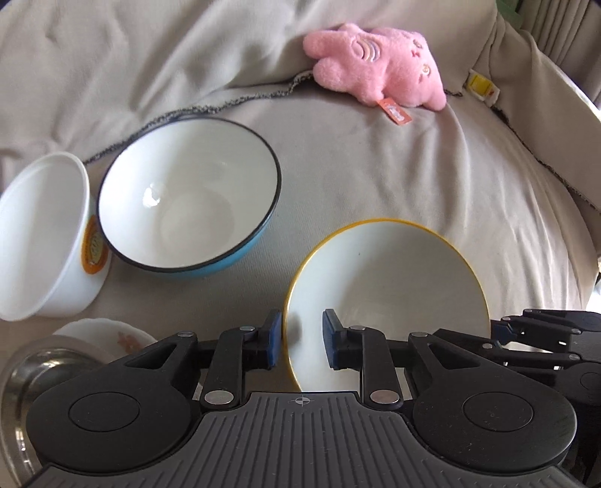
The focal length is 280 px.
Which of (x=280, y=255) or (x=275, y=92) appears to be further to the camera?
(x=275, y=92)

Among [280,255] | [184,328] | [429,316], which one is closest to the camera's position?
[429,316]

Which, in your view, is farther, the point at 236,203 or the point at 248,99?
the point at 248,99

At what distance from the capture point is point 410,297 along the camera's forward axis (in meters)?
0.180

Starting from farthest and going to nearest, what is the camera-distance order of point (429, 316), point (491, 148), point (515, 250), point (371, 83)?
point (491, 148) → point (371, 83) → point (515, 250) → point (429, 316)

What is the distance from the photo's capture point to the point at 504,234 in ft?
0.996

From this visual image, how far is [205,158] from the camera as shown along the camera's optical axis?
23.0 centimetres

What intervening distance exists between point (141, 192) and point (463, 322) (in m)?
0.264

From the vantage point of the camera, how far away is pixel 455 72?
18.95 inches

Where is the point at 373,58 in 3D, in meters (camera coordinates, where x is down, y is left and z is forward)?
(-0.264, -0.100, 0.316)

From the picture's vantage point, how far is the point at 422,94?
1.190 feet

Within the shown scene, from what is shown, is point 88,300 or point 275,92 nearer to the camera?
point 88,300

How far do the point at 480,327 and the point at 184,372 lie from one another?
17.5cm

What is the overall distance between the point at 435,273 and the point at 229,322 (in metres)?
0.159

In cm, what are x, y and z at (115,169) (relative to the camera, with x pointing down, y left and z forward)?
(-6.1, 14.4, 17.8)

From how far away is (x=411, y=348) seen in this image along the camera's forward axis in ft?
0.285

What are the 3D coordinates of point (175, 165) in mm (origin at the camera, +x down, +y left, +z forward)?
(-74, 111, 224)

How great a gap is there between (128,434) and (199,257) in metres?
0.198

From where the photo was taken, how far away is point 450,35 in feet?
1.318

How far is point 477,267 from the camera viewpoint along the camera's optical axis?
0.895ft

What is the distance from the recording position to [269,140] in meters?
0.303

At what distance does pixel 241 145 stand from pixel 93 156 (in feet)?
0.708

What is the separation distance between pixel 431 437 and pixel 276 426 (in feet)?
0.111
